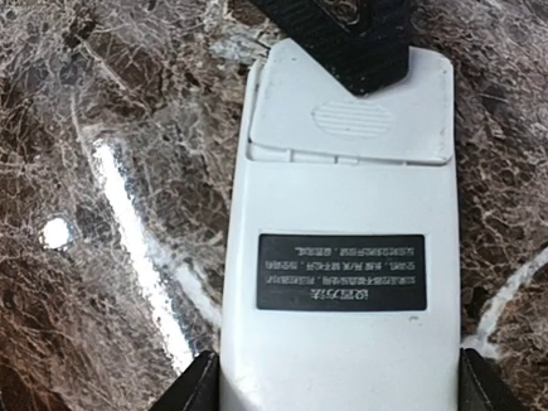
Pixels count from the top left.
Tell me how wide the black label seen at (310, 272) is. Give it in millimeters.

16 millimeters

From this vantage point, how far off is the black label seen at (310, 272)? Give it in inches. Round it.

4 inches

